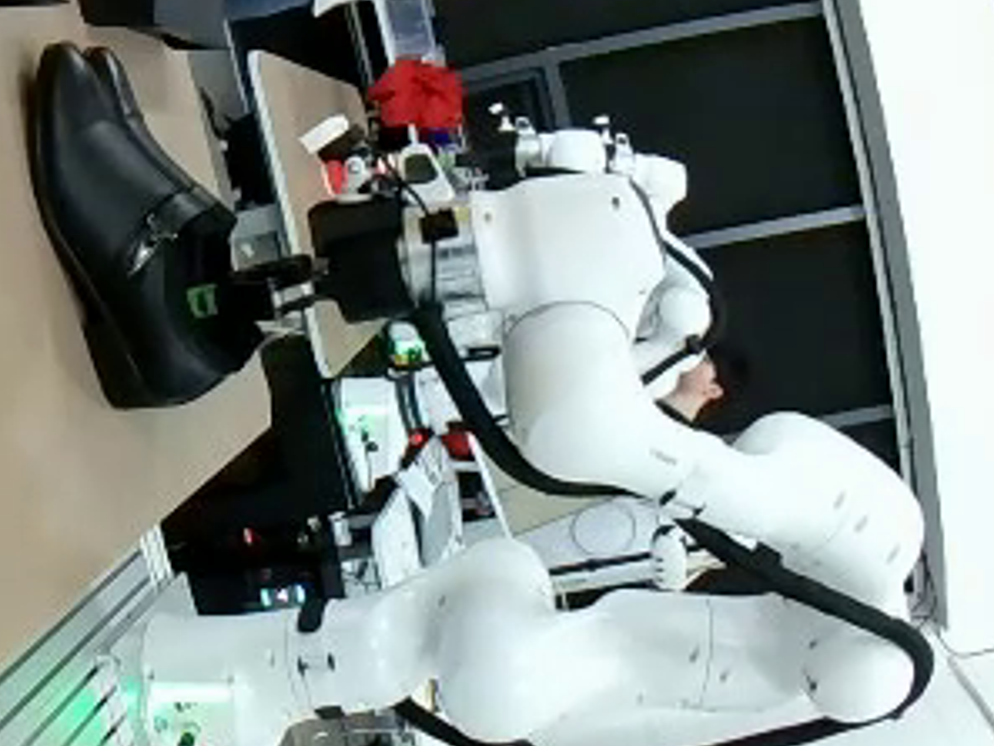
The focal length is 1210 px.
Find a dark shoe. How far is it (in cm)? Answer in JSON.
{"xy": [135, 229], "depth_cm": 81.3}
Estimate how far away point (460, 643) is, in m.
1.049
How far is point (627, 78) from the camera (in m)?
4.203
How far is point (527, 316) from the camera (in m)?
0.839
